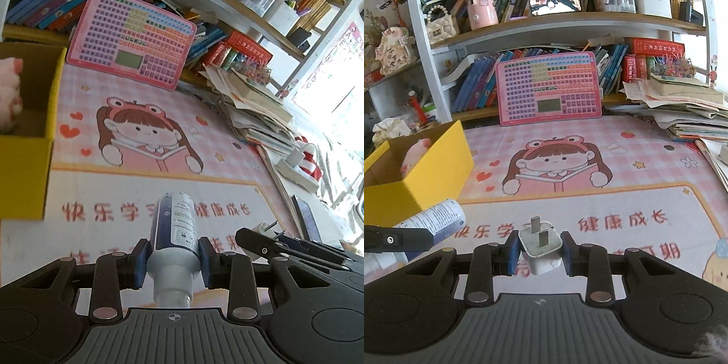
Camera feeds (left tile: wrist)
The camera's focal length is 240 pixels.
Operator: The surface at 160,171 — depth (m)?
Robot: That's 0.396m.
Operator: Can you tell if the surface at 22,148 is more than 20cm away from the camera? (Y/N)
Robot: N
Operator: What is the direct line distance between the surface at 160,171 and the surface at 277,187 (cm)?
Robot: Somewhere around 34.9cm.
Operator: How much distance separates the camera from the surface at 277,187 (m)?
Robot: The surface at 277,187 sits about 0.590m away.
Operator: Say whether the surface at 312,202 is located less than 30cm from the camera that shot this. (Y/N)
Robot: N
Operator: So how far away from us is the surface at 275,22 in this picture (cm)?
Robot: That's 57.2cm.
